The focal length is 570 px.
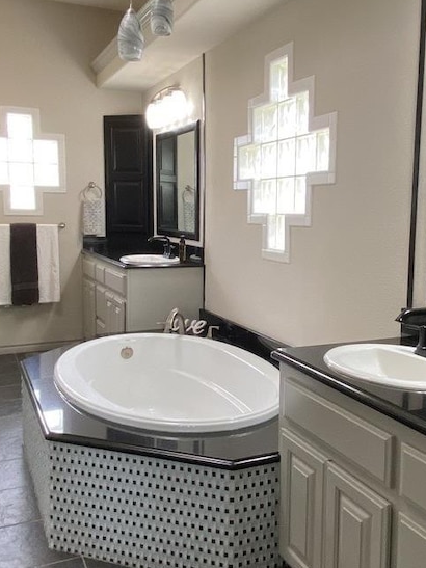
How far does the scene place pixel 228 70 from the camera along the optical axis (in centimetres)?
342

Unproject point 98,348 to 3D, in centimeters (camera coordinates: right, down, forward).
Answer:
(-64, 36, 326)

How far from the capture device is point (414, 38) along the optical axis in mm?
1982

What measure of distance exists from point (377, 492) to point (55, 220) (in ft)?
13.5

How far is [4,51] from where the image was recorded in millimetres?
4625

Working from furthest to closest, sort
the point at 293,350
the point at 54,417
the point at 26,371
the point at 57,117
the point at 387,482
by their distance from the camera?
1. the point at 57,117
2. the point at 26,371
3. the point at 54,417
4. the point at 293,350
5. the point at 387,482

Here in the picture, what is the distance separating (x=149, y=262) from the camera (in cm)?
409

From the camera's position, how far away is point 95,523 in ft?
6.92

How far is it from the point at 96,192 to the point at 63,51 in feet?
3.87

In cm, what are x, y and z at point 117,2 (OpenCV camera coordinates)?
(-77, -230, 470)

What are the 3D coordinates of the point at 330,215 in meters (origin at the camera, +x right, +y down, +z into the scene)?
(0.52, -0.30, 2.48)

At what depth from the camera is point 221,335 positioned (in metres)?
3.51

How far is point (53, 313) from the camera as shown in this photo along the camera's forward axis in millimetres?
5031

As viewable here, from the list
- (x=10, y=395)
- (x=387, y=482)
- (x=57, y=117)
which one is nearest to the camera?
(x=387, y=482)

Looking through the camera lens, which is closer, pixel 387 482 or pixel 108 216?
pixel 387 482

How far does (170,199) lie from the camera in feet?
14.7

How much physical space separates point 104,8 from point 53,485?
162 inches

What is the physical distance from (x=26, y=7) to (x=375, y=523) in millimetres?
4694

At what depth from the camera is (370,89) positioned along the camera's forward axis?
2.21m

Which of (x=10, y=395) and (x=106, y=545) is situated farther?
(x=10, y=395)

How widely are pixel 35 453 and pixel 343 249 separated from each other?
1603 millimetres

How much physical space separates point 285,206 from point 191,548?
163 cm

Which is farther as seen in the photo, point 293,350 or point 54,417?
point 54,417
